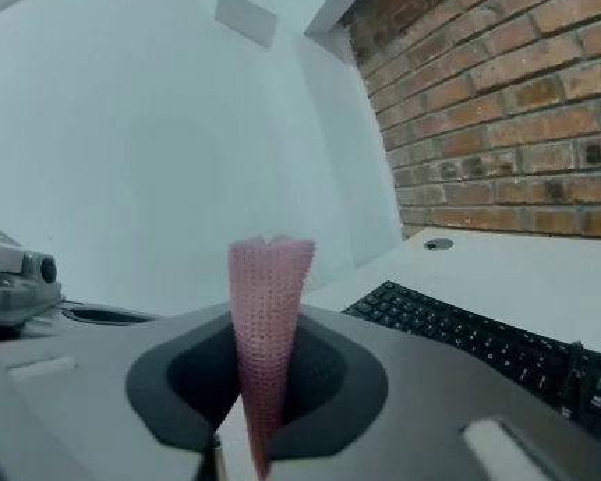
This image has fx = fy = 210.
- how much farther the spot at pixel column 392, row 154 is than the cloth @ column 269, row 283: 0.509 meters.
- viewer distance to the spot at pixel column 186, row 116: 0.496 meters.
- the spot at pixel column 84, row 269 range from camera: 0.443 meters.
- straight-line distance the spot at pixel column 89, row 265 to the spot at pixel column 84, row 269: 0.026 meters.
